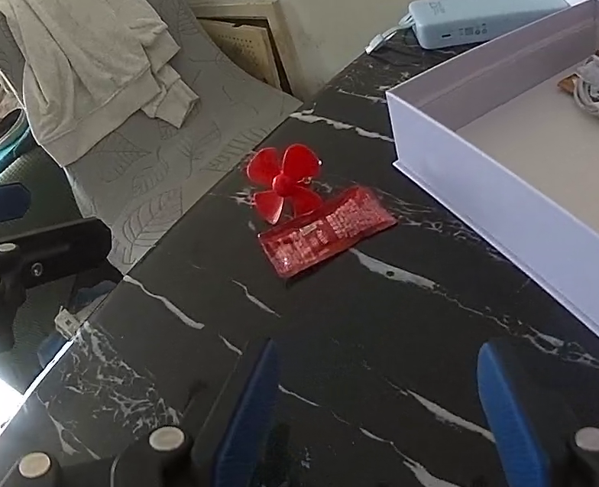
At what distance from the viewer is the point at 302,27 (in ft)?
2.859

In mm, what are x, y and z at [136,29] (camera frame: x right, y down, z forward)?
(-329, -402, 806)

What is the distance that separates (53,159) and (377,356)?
761 millimetres

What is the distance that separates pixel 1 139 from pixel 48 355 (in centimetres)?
98.4

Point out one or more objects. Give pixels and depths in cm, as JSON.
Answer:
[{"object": "red packet", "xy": [326, 229], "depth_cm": 27.6}, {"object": "red fan propeller", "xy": [285, 172], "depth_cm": 28.8}, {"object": "blue power bank", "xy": [482, 16], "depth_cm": 36.5}, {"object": "black marble table", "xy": [395, 306], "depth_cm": 23.8}, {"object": "open white box", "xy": [541, 221], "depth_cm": 19.0}]

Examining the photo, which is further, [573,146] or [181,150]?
[181,150]

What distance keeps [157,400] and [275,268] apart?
0.102 meters

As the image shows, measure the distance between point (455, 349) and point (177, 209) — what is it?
2.161 feet

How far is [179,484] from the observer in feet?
0.239

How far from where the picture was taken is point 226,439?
0.083 meters

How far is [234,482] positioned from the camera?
80 mm

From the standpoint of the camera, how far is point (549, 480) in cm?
6.5

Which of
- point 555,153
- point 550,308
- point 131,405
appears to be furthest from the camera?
point 555,153

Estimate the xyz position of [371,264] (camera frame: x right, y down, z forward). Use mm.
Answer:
(40, 12, 260)

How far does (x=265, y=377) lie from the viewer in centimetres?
10.9

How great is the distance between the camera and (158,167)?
0.843m

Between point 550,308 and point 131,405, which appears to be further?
point 131,405

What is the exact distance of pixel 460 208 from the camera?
25.7cm
